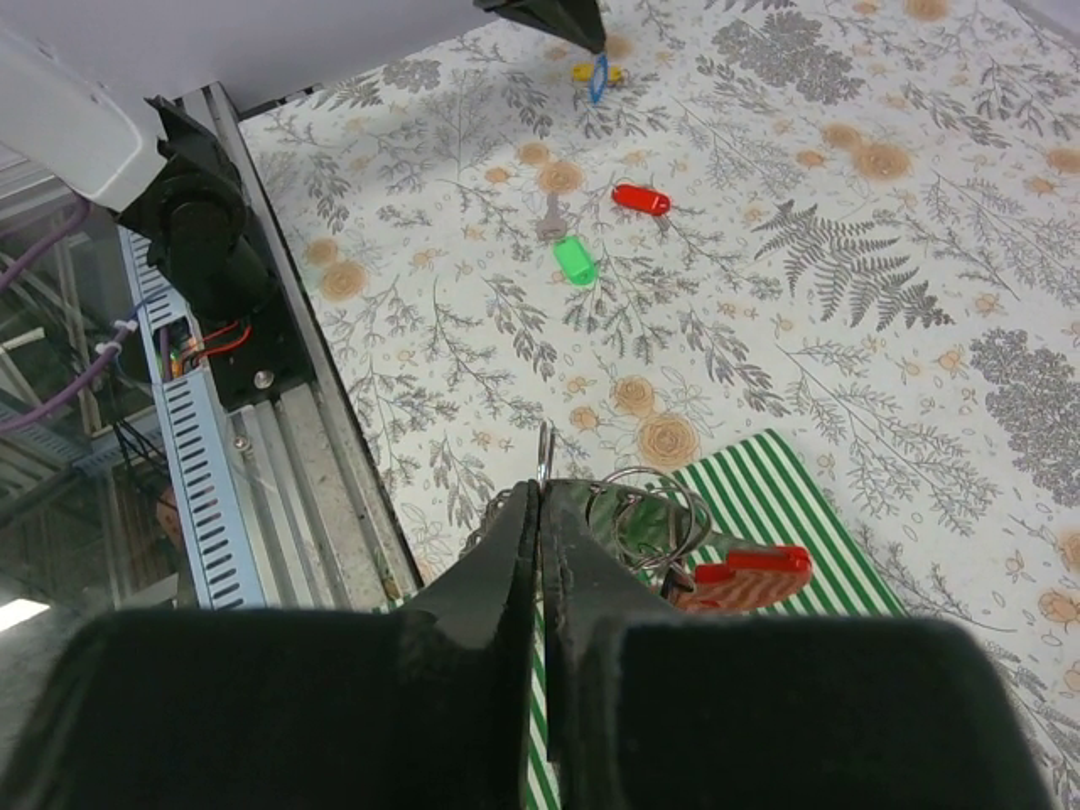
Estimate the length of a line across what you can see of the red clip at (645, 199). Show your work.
Real size ~ 4.8 cm
Edge pixels: (613, 190), (669, 207)
Size in pixels = sqrt((669 - 613)**2 + (207 - 190)**2) = 59 px
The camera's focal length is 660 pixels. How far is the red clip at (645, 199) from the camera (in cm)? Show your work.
Distance from the camera = focal length * real size / size in pixels = 660 * 4.8 / 59 = 53.7 cm
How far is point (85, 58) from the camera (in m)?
0.613
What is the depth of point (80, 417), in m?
0.917
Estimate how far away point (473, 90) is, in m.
0.632
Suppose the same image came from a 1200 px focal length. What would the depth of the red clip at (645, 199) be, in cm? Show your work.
Distance from the camera = focal length * real size / size in pixels = 1200 * 4.8 / 59 = 97.6 cm
